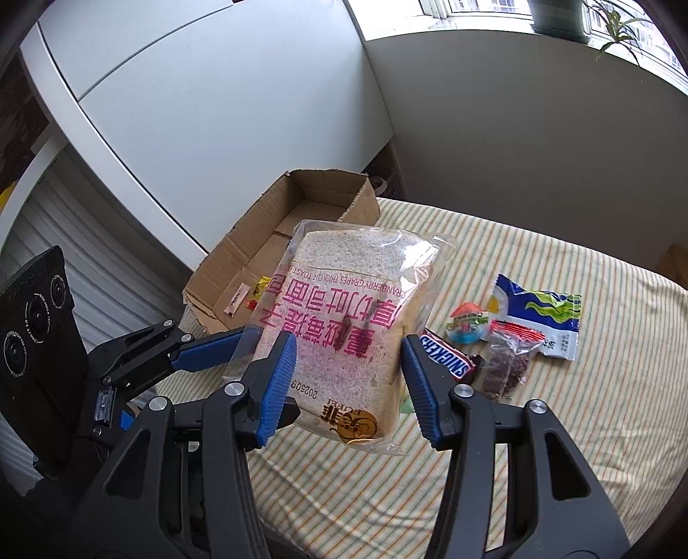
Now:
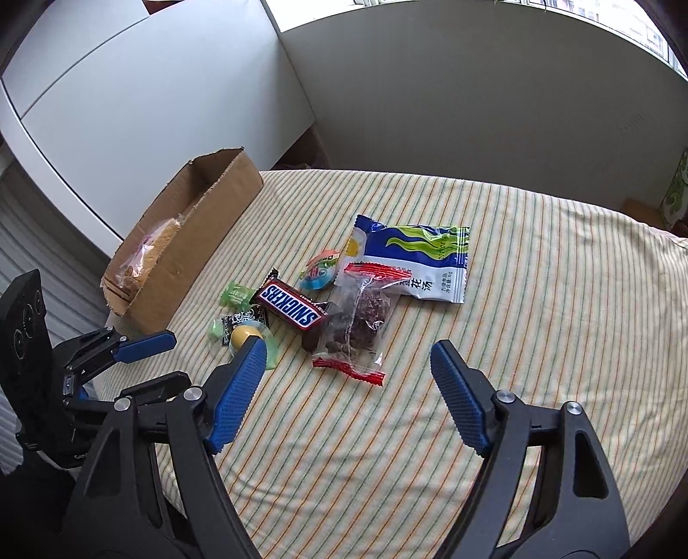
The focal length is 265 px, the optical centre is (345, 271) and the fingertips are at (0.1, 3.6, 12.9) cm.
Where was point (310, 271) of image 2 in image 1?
[461, 325]
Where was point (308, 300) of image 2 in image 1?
[461, 354]
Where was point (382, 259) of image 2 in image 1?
[522, 321]
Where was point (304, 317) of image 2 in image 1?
[459, 369]
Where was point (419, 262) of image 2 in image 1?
[548, 325]
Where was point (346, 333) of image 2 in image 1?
[502, 387]
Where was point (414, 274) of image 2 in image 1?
[545, 335]
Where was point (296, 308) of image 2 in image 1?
[451, 361]
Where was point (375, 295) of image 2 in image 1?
[524, 355]
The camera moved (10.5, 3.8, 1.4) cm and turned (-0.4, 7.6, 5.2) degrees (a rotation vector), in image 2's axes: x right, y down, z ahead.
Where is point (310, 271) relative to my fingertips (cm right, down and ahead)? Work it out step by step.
Same point in image 1: (461, 325)
Lens distortion: too large to triangulate
Estimated depth ≈ 21.3 cm
Right of the camera = (x − centre x) × depth / focal length = (310 − 345) × 21.3 / 265 = -2.8 cm
Down from the camera = (y − centre y) × depth / focal length = (271 − 271) × 21.3 / 265 = 0.0 cm
From the fingertips = (right, down, depth) − fingertips = (-2.8, 0.0, 21.3) − (0.1, 3.6, 12.9) = (-2.9, -3.6, 8.4) cm
Would closing now pinch that exact spot? no
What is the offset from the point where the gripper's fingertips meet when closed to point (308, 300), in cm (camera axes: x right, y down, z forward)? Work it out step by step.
Same point in image 1: (461, 354)
Lens distortion: too large to triangulate
Estimated depth ≈ 19.8 cm
Right of the camera = (x − centre x) × depth / focal length = (308 − 345) × 19.8 / 265 = -2.8 cm
Down from the camera = (y − centre y) × depth / focal length = (300 − 271) × 19.8 / 265 = 2.2 cm
From the fingertips = (right, down, depth) − fingertips = (-2.8, 2.2, 19.8) − (0.1, 3.6, 12.9) = (-2.9, -1.4, 6.9) cm
Would closing now pinch that exact spot? no
